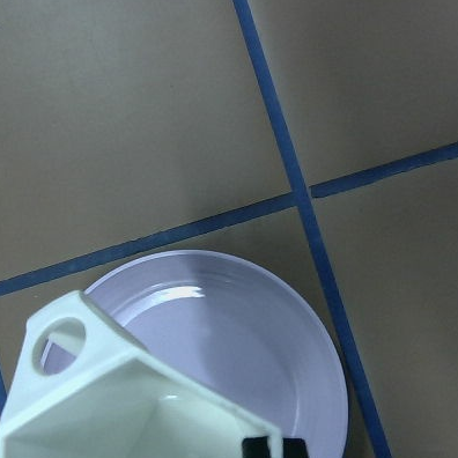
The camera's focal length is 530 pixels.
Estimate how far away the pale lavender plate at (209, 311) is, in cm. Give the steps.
True span ≈ 16.5 cm
Edge pixels: (144, 256), (347, 423)
Span in the image = √((347 − 144)² + (423 − 256)²) = 263 px
Depth = focal length × true span / span in the image = 530 × 16.5 / 263 = 33.3 cm
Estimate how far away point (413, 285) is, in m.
0.357
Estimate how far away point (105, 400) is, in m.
0.217
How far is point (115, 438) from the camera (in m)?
0.231
